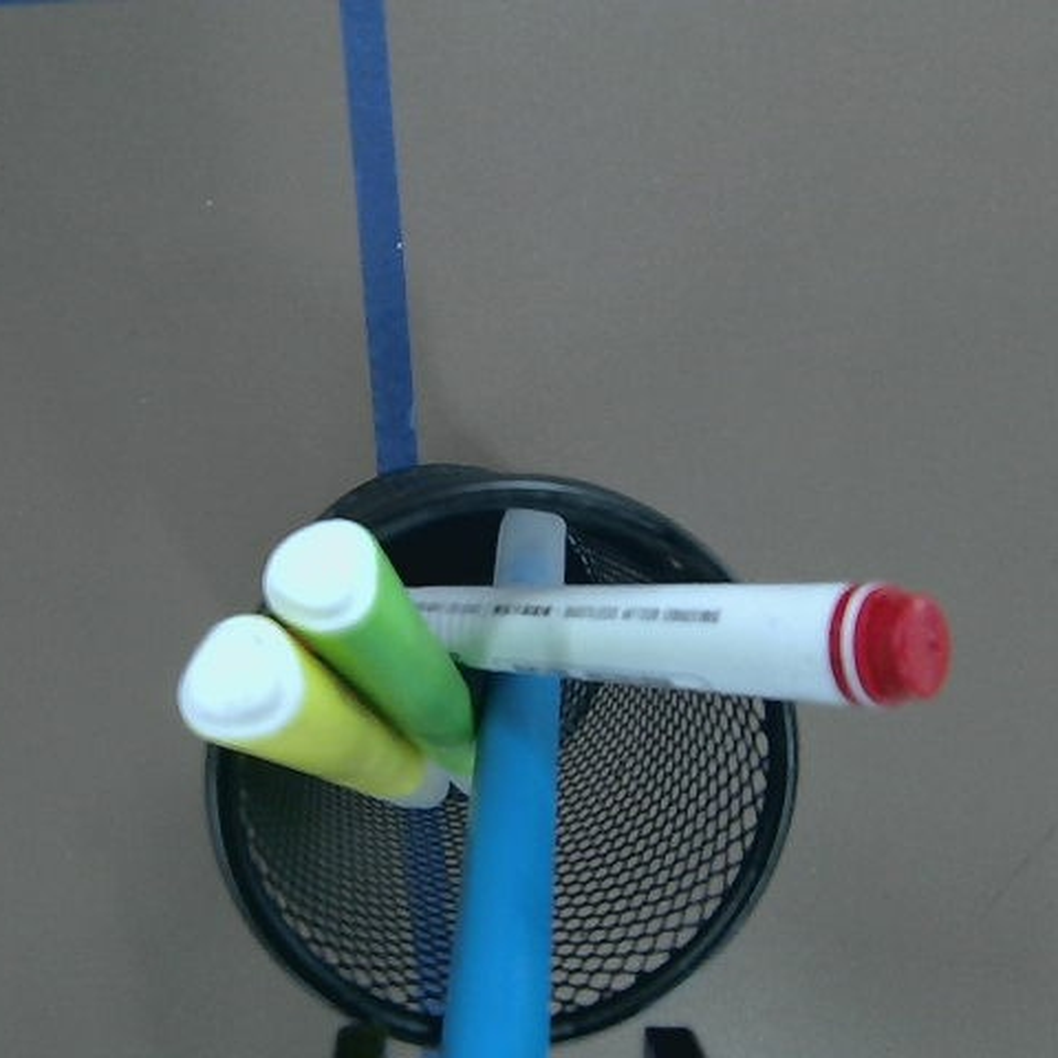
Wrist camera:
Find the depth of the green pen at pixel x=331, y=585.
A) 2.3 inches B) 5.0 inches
B
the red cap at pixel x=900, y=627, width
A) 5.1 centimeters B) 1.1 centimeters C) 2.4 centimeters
B
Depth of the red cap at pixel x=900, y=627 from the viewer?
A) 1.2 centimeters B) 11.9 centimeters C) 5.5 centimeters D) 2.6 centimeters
B
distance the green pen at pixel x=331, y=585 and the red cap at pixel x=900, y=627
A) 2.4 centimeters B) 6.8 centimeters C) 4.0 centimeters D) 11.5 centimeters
B
